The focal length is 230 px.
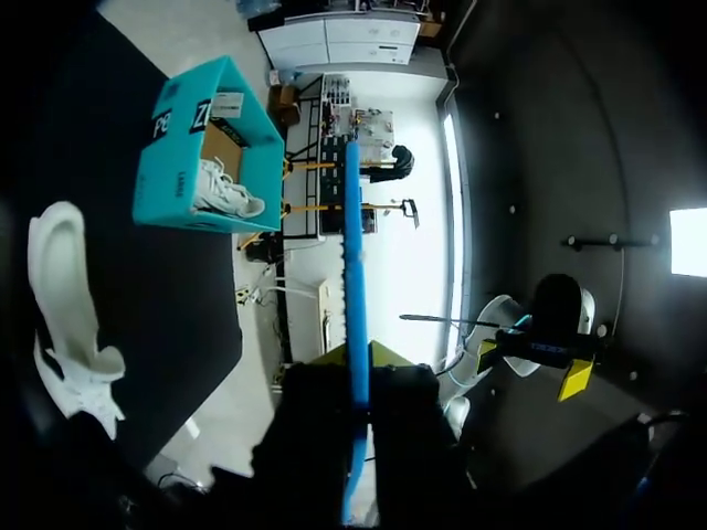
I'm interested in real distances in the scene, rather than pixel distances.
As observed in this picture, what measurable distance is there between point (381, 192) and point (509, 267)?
7.004 ft

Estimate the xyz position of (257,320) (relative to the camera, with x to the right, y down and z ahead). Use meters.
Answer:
(-1.159, 0.701, 2.429)

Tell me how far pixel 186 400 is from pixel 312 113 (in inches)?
142.93

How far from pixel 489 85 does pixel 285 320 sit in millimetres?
4852

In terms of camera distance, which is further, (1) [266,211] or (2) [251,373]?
(2) [251,373]

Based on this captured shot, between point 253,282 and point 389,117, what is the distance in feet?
9.870

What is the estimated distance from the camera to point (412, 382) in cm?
6.6

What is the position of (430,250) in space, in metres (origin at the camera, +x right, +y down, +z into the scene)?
(0.993, -0.135, 3.140)

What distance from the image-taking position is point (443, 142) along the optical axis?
3.100 m

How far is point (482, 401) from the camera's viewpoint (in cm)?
290.3

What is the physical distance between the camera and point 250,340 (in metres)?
2.187

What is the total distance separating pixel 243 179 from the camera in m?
0.622

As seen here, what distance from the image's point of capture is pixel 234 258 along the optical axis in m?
1.979

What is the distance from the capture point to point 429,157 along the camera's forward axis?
10.042 ft

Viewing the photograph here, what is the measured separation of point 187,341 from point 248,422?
216.3cm

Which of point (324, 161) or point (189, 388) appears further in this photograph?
point (324, 161)

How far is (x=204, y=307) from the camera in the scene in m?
0.466

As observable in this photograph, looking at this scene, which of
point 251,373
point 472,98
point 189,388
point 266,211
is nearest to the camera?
point 189,388

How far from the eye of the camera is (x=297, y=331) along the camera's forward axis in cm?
321.7

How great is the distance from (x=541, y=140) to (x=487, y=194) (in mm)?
1175

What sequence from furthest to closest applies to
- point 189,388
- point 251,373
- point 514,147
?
point 514,147, point 251,373, point 189,388

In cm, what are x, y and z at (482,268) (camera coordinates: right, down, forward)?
(171.8, 12.7, 292.6)

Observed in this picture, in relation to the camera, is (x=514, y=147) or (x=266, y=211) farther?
(x=514, y=147)
